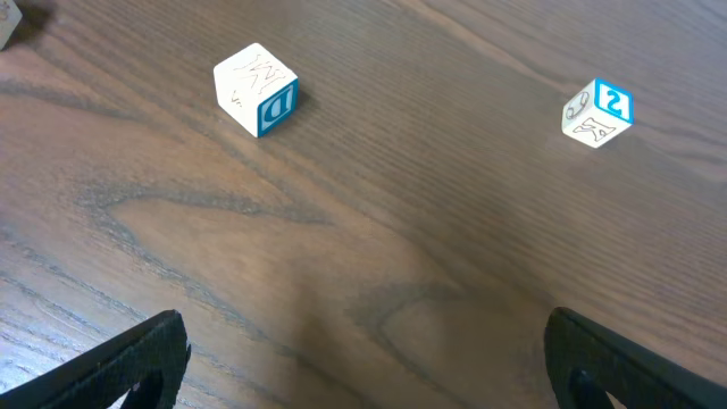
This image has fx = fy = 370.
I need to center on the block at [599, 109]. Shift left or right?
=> right
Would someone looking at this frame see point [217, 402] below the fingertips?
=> yes
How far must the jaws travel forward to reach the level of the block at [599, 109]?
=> 17.0 cm
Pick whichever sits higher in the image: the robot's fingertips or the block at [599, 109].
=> the block at [599, 109]
